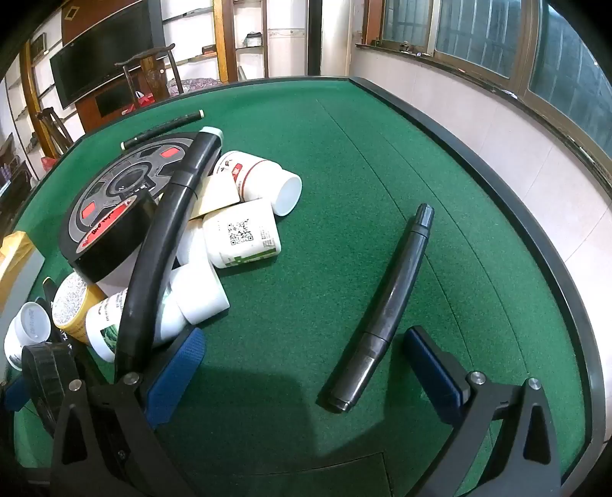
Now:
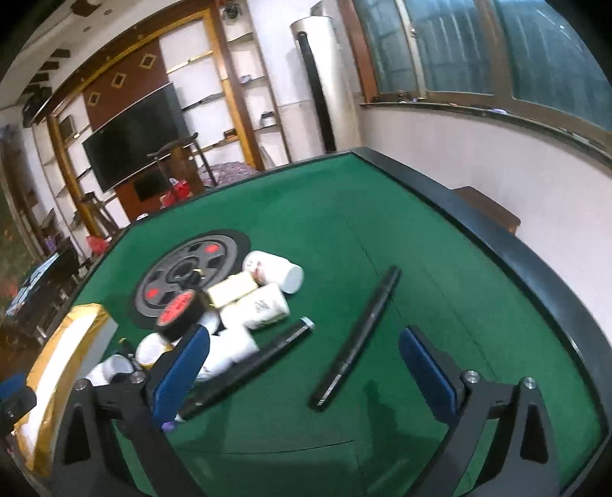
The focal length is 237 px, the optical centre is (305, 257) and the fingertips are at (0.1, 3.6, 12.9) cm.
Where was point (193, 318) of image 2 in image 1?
[123, 243]
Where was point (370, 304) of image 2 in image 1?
[398, 247]
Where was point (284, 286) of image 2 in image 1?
[276, 206]
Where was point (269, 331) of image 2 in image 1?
[242, 273]
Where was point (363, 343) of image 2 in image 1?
[402, 307]
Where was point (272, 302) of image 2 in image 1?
[259, 231]
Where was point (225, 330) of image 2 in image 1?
[181, 268]
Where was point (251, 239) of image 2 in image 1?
[224, 143]
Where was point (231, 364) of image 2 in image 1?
[184, 326]
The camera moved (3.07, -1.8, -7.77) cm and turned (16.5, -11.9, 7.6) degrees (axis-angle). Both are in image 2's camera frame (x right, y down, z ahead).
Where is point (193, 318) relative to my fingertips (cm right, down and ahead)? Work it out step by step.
In image 1: (123, 243)
Lens distortion: too large to triangulate
Depth ≈ 18.4 cm
Right of the camera ≈ -9.7 cm
Down from the camera ≈ 5.3 cm
From the fingertips = (right, down, depth) − fingertips = (-9.7, 5.3, 18.4) − (0.1, 3.6, 12.9) = (-9.8, 1.7, 5.5) cm
Would closing now pinch that exact spot? no
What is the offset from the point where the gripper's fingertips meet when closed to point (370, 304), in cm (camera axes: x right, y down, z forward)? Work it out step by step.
In image 1: (398, 247)
Lens distortion: small
With the camera's turn undone = (398, 247) rotated by (-16.5, 11.9, -7.6) degrees = (466, 302)
Parallax in x = 466 − 370 = 96 px
Pixels from centre = 466 − 305 = 161 px
Depth = (focal length × move right − pixels from centre × move ahead) / parallax = (237 × 3.07 − 161 × (-7.77)) / 96 = (727.59 − (-1250.97)) / 96 = 1978.56 / 96 = 20.6 cm
Right of the camera ≈ 5.8 cm
Down from the camera ≈ 4.2 cm
From the fingertips = (right, down, depth) − fingertips = (5.8, 4.2, 20.6) − (0.1, 3.6, 12.9) = (5.7, 0.6, 7.7) cm
Would closing now pinch that exact spot? no
